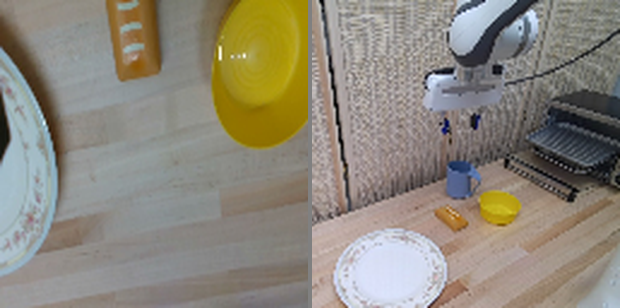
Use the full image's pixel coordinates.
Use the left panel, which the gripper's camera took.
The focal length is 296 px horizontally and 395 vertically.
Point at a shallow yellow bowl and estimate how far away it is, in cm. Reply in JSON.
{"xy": [263, 71], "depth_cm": 32.7}
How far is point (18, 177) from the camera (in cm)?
37.0
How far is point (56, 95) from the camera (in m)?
0.336
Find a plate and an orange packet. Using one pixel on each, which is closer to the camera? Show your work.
Plate: at (25, 181), depth ≈ 37.1 cm
Orange packet: at (133, 39), depth ≈ 29.6 cm
Comparison: 29.6 < 37.1
Closer: orange packet
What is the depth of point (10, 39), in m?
0.319
